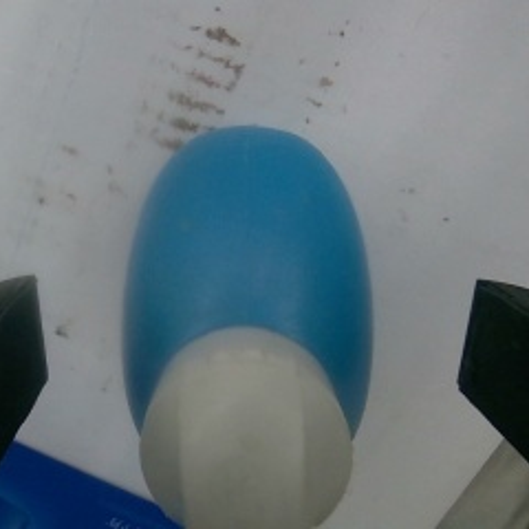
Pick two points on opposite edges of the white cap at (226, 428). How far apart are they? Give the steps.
Physical size ≈ 3.1 cm
Endpoints: (144, 428), (347, 428)
Size in the image = 347 − 144 = 203 px
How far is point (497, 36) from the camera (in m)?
0.220
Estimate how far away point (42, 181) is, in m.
0.255
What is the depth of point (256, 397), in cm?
6.9
